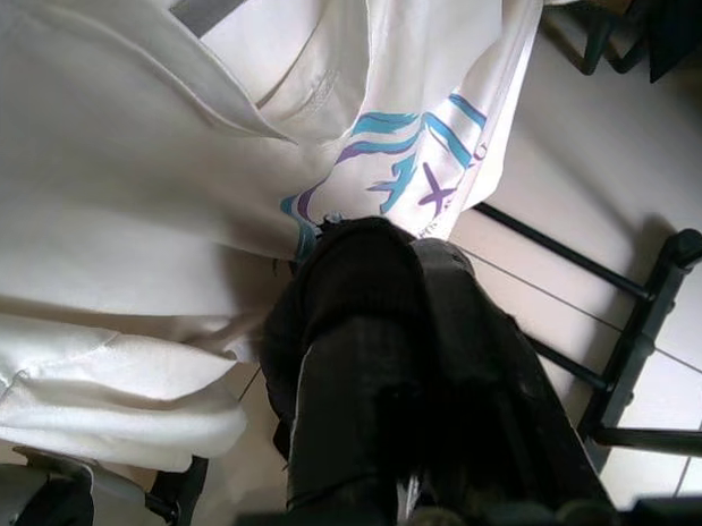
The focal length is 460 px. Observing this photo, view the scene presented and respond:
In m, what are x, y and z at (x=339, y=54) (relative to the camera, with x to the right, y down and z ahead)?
(-0.004, -0.077, 0.168)

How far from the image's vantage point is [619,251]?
74.7cm

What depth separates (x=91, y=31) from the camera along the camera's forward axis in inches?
4.62

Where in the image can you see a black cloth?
(364,287)

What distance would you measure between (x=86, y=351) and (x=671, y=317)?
32.82 inches

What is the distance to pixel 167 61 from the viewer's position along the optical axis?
0.124 m

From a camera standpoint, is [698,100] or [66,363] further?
[698,100]

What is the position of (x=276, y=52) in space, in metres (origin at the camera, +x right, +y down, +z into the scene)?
(-0.026, -0.072, 0.156)

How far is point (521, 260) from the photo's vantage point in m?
0.750

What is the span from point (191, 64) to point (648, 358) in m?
0.798

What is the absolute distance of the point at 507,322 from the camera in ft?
0.221

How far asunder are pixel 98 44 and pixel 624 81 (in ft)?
3.218

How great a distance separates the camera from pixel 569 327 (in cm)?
71.8

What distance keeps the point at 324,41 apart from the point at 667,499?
0.163 meters

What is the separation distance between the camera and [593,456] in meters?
0.674

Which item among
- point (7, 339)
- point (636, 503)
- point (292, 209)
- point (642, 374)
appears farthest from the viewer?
point (642, 374)

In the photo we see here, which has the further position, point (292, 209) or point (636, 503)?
point (292, 209)

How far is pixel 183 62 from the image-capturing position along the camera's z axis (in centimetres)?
12.6
